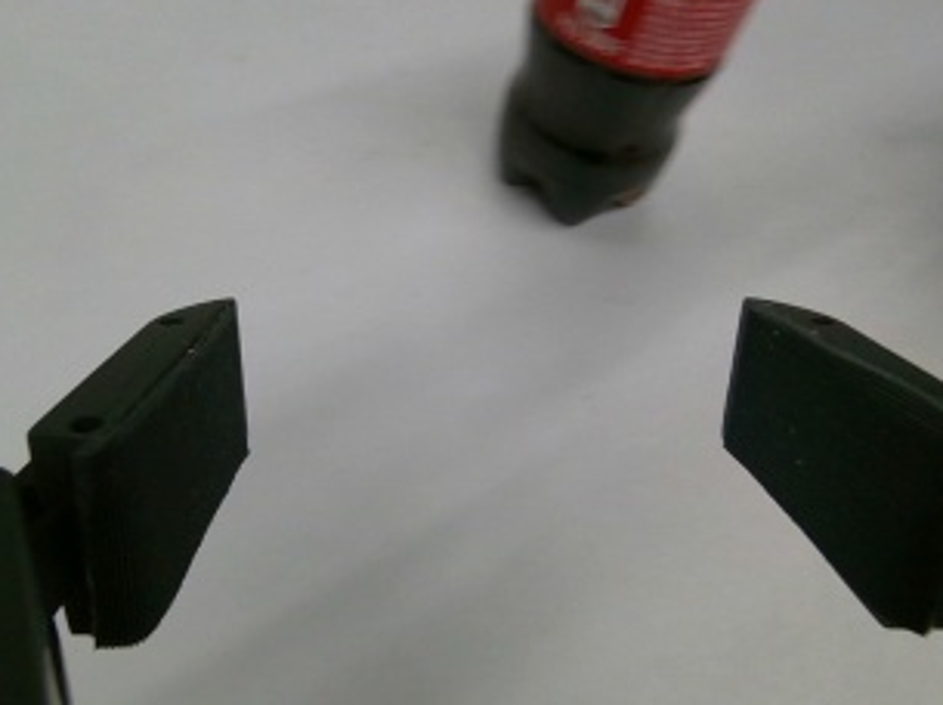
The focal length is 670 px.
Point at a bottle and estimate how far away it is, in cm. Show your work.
Position in the image: (607, 69)
Edge pixels: (532, 19), (686, 104)
Span in the image = √((686 − 532)² + (104 − 19)²) = 176 px
True span ≈ 5.3 cm
Depth = focal length × true span ÷ span in the image = 670 × 5.3 ÷ 176 = 20.2 cm
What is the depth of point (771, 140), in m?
0.278
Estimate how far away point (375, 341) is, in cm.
20.1
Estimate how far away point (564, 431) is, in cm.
19.3
